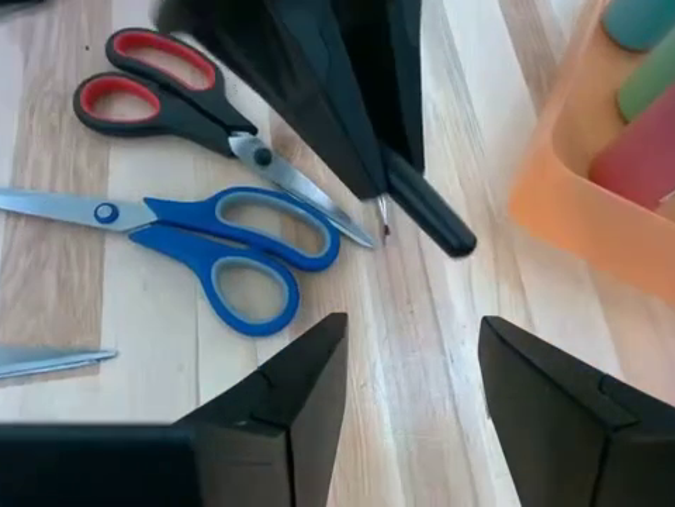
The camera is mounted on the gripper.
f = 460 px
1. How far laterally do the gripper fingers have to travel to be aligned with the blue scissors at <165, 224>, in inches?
left by 4.7
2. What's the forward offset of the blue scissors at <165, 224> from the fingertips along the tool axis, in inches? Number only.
5.1
